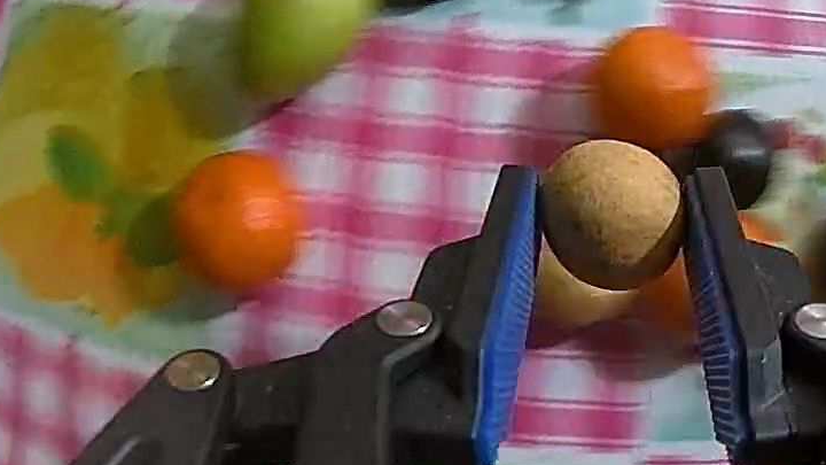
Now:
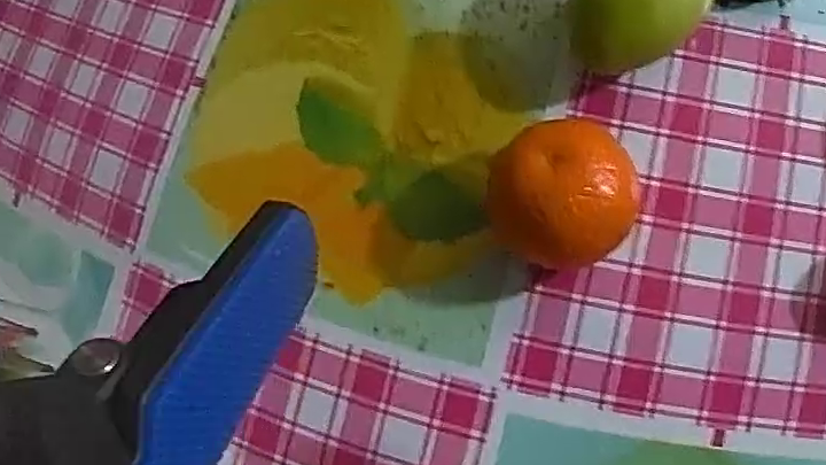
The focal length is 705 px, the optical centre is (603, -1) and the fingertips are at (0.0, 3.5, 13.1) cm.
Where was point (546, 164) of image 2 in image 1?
[206, 204]
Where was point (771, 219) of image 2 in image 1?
[450, 231]
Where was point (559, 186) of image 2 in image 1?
[217, 223]
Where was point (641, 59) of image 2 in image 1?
[302, 81]
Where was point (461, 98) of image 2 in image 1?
[171, 129]
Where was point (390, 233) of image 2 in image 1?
[128, 261]
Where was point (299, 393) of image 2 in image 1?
[82, 412]
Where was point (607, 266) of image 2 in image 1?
[300, 284]
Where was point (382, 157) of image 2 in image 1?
[114, 192]
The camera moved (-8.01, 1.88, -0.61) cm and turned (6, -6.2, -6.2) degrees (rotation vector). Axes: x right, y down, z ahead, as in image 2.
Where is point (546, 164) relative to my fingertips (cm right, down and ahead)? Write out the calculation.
In image 1: (206, 204)
Lens distortion: too large to triangulate
Depth by eye ≈ 16.9 cm
Right of the camera = (x - centre x) · depth / focal length = (546 - 603) · 16.9 / 705 = -1.4 cm
Down from the camera = (y - centre y) · depth / focal length = (164 - (-1)) · 16.9 / 705 = 4.0 cm
Offset = (right, down, depth) - fingertips = (-1.4, 4.0, 16.9) - (0.0, 3.5, 13.1) = (-1.4, 0.5, 3.8) cm
Between the fingers? no
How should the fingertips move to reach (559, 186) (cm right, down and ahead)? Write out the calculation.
In image 1: (217, 223)
Lens distortion: too large to triangulate
Depth by eye ≈ 16.6 cm
Right of the camera = (x - centre x) · depth / focal length = (559 - 603) · 16.6 / 705 = -1.0 cm
Down from the camera = (y - centre y) · depth / focal length = (186 - (-1)) · 16.6 / 705 = 4.4 cm
Offset = (right, down, depth) - fingertips = (-1.0, 4.4, 16.6) - (0.0, 3.5, 13.1) = (-1.0, 0.9, 3.5) cm
Between the fingers? no
